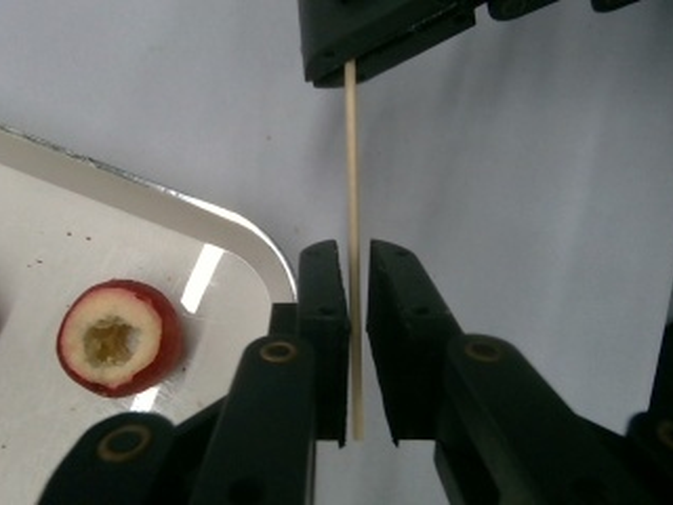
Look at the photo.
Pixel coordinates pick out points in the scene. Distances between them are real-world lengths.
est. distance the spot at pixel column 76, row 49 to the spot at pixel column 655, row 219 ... 20.4 centimeters
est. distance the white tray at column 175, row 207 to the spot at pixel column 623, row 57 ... 16.5 centimeters
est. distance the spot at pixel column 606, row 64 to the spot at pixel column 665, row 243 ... 6.6 centimeters
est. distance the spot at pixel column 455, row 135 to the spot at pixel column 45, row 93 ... 13.8 centimeters
